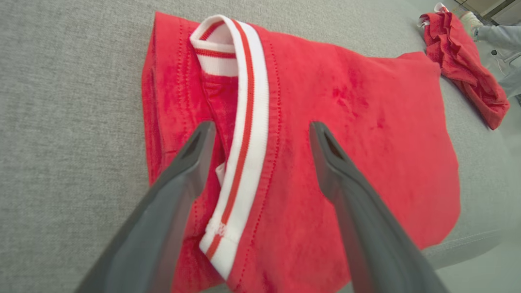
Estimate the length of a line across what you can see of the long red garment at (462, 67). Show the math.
True size ≈ 18.7 cm
Opposite edges: (428, 13), (499, 125)
Apparent size = √((499 - 428)² + (125 - 13)²) = 133 px
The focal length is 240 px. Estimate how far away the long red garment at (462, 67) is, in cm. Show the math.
Distance = focal length × true size / apparent size = 240 × 18.7 / 133 = 33.7 cm
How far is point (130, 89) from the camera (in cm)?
12.0
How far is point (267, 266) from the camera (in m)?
0.096
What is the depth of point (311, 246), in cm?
10.8
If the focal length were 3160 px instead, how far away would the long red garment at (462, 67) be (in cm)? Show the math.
Distance = focal length × true size / apparent size = 3160 × 18.7 / 133 = 444.3 cm
